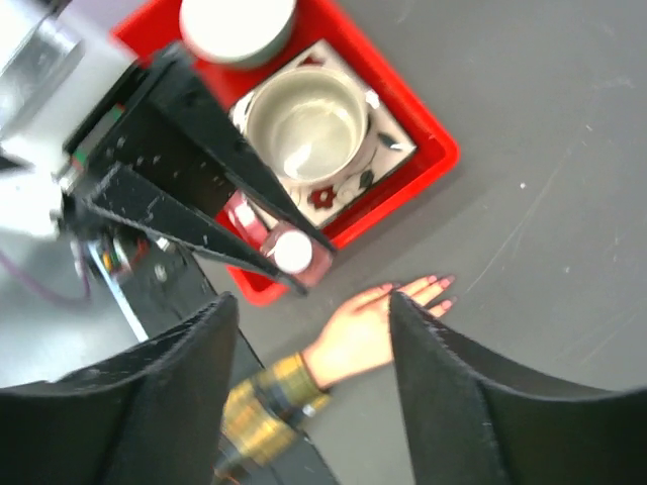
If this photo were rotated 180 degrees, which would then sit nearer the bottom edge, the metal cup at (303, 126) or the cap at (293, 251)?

The metal cup

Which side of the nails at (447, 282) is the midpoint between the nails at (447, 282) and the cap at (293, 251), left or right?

Left

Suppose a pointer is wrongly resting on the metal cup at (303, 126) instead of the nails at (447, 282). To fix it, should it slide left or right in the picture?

Right

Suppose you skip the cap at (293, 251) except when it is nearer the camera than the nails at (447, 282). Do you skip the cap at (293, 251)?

No

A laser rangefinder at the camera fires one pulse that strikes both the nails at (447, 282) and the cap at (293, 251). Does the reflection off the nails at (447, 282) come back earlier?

No

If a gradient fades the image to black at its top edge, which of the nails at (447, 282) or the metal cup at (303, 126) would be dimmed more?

The metal cup

